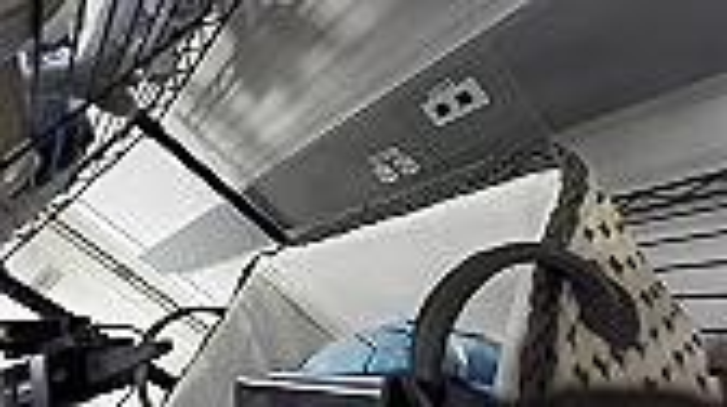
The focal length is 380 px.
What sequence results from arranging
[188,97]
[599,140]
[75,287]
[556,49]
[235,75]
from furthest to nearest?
[75,287] → [188,97] → [235,75] → [599,140] → [556,49]

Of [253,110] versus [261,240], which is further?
[261,240]

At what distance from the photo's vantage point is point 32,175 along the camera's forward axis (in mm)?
420

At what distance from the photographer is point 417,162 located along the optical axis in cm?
47.5

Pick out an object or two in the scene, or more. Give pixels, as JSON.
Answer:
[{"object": "dark loop handle", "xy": [486, 266]}]

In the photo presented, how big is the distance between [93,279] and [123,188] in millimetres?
1876

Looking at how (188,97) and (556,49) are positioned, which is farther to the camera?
(188,97)

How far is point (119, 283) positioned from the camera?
2.598m

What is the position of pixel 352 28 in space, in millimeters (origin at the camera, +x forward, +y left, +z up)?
(434, 0, 205)

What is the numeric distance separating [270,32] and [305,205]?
11.87 inches

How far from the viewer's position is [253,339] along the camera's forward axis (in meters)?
0.422

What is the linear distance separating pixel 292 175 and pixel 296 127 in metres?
0.084

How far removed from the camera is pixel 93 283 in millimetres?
2540

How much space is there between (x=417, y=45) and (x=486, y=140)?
0.418ft

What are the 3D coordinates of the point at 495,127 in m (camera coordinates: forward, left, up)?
(0.388, -0.146, 0.081)

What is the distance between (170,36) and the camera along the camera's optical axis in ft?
1.338

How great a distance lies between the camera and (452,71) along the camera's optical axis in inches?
14.43

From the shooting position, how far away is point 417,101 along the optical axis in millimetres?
410
